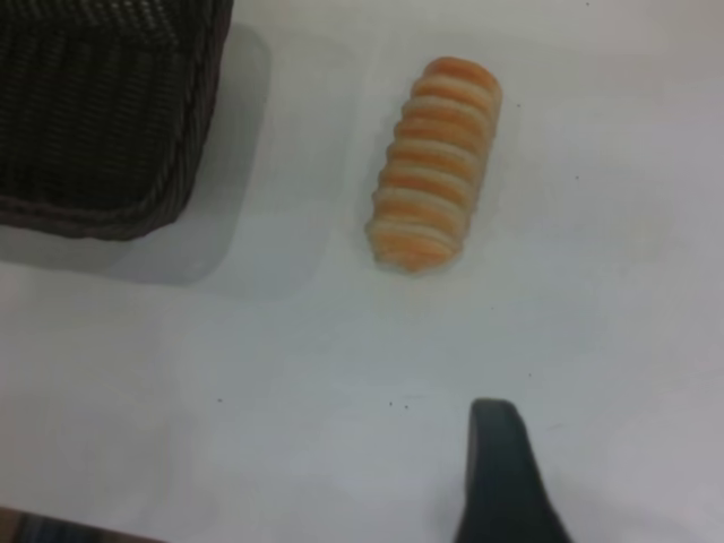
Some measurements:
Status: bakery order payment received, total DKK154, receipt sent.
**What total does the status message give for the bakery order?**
The total given for the bakery order is DKK154.

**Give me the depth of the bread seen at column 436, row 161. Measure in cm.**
42

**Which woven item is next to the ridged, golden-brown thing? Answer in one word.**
Basket

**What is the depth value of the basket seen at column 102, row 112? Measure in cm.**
48

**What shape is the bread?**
It is a long, narrow loaf shape with rounded ridges across it.

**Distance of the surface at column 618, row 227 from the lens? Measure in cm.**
45

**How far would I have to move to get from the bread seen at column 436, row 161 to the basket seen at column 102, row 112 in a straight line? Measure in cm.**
23

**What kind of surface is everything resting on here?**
Everything is resting on a plain white, flat surface with a few small dark specks.

